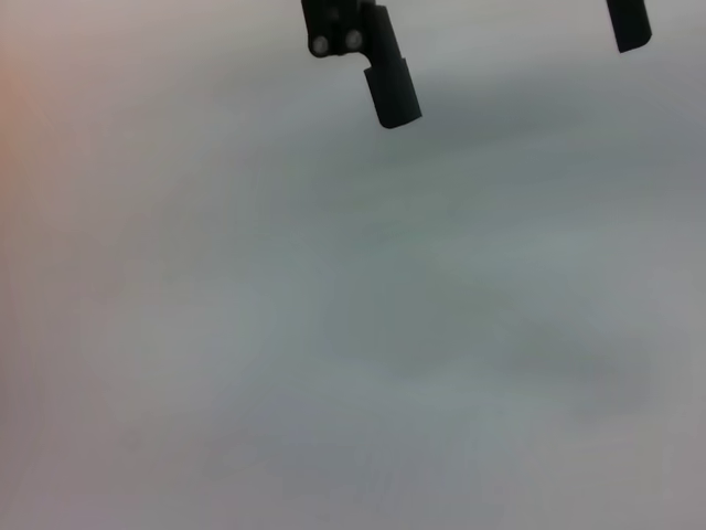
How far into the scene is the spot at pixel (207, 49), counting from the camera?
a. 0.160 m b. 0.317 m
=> b
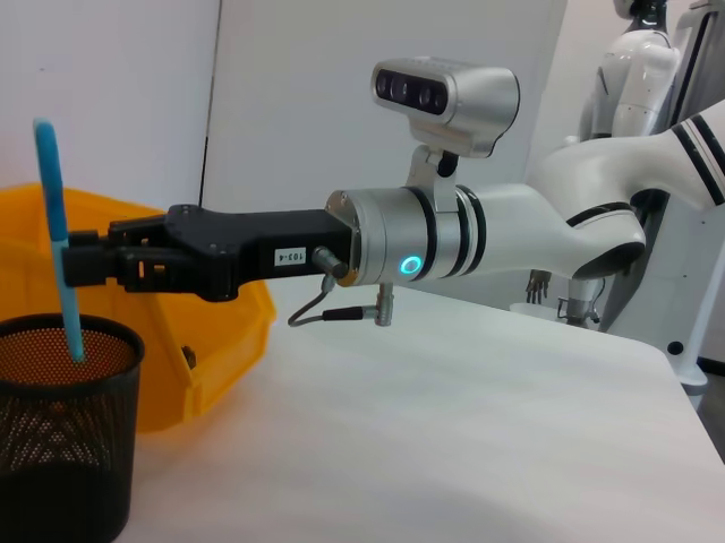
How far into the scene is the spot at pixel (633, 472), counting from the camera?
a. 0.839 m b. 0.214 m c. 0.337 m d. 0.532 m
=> d
